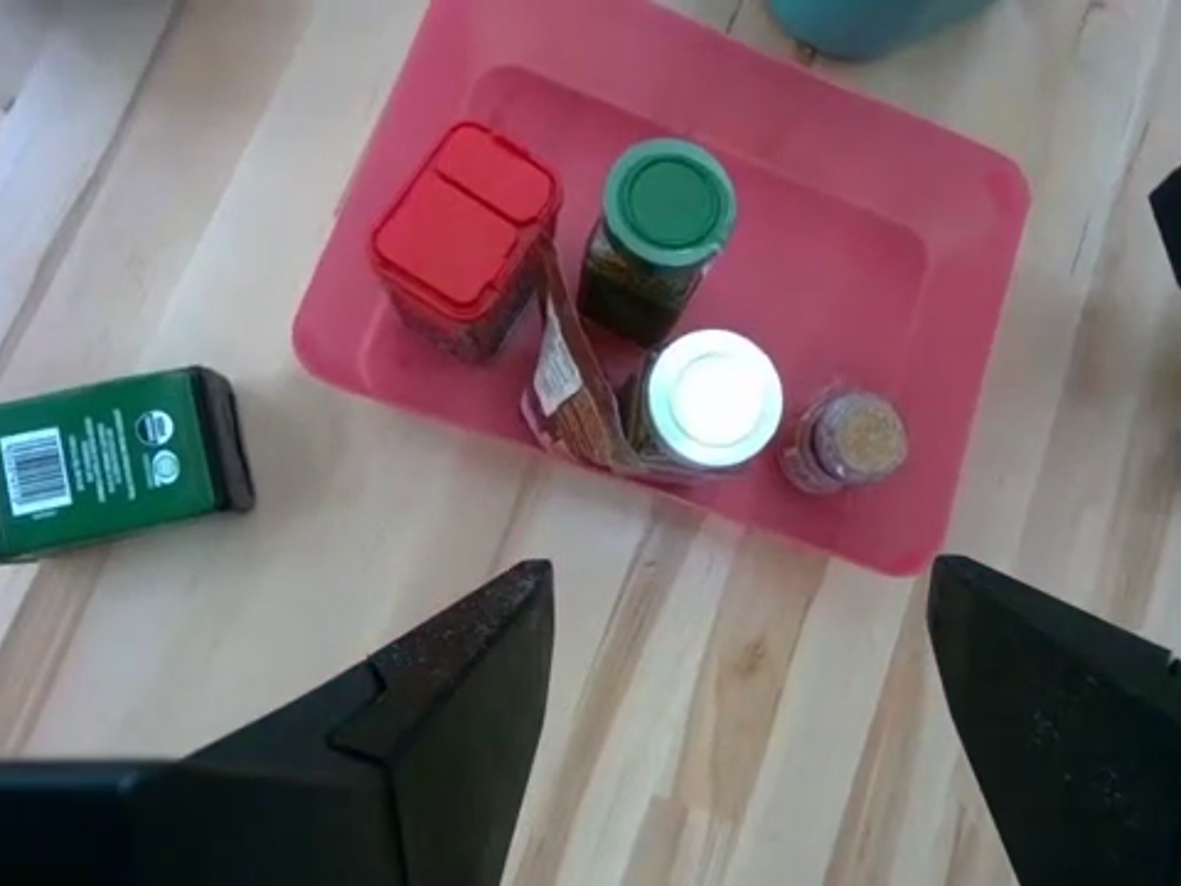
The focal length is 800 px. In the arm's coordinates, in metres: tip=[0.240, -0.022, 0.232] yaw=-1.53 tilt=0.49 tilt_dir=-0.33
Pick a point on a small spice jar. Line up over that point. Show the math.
Small spice jar: at (845, 444)
Spot straight below the gripper: (591, 555)
Gap right in the picture ≈ 0.095 m
Gap up in the picture ≈ 0.043 m
Picture right, in the arm's axes = (cos(yaw), sin(yaw)) = (cos(-1.53), sin(-1.53)) = (0.041, -0.999)
Picture up, in the arm's axes = (-sin(yaw), cos(yaw)) = (0.999, 0.041)
Move = gap right · picture right + gap up · picture up = 0.095 · (0.041, -0.999) + 0.043 · (0.999, 0.041) = (0.047, -0.093) m
Target = tip + move = (0.240, -0.022) + (0.047, -0.093) = (0.287, -0.115) m
Distance to move = √(0.047² + (-0.093)²) = 0.104 m
Lined up before moving (within 0.02 m)? 0.104 ≥ 0.02, so no
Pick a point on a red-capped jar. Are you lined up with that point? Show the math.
Red-capped jar: at (463, 235)
Spot straight below the gripper: (591, 555)
Gap right in the picture ≈ -0.052 m
Gap up in the picture ≈ 0.110 m
Picture right, in the arm's axes = (cos(yaw), sin(yaw)) = (cos(-1.53), sin(-1.53)) = (0.041, -0.999)
Picture up, in the arm's axes = (-sin(yaw), cos(yaw)) = (0.999, 0.041)
Move = gap right · picture right + gap up · picture up = -0.052 · (0.041, -0.999) + 0.110 · (0.999, 0.041) = (0.108, 0.056) m
Target = tip + move = (0.240, -0.022) + (0.108, 0.056) = (0.348, 0.034) m
Distance to move = √(0.108² + 0.056²) = 0.122 m
Lined up (within 0.02 m)? 0.122 ≥ 0.02, so no
